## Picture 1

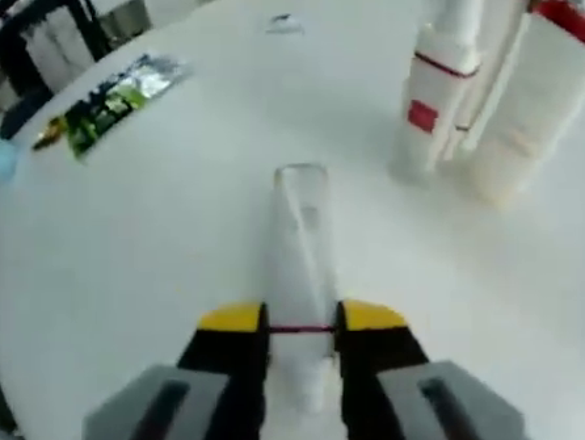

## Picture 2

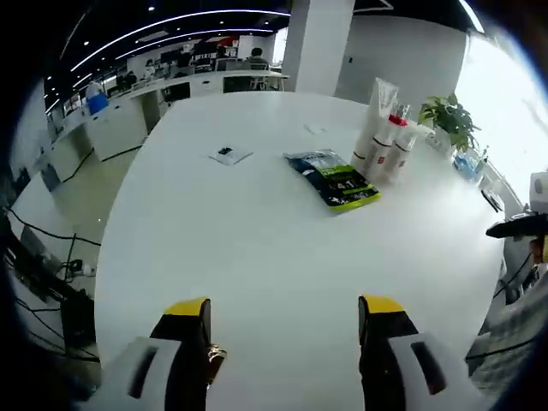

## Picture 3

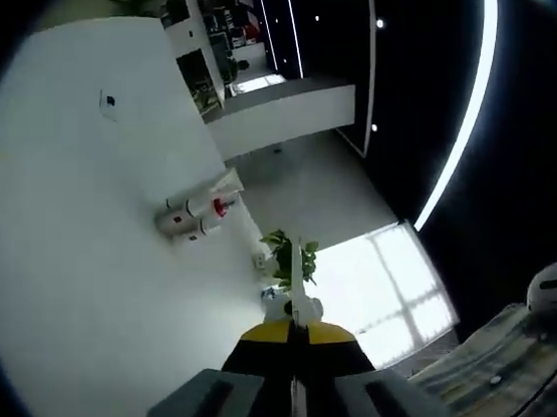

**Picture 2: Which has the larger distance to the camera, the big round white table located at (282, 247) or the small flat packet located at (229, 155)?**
The small flat packet.

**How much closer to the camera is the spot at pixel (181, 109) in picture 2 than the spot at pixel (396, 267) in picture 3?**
180.3 centimetres.

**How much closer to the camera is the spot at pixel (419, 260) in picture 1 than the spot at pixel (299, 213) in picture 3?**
285.2 centimetres.

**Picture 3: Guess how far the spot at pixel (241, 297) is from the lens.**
70.7 centimetres.

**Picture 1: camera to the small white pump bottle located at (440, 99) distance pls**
9.8 centimetres.

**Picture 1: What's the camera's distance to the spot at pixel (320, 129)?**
18.3 centimetres.

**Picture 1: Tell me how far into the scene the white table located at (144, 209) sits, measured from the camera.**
16.4 centimetres.

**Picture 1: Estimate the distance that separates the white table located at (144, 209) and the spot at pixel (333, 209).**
12.1 centimetres.

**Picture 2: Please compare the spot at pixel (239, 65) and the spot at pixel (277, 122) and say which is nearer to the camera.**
The spot at pixel (277, 122).

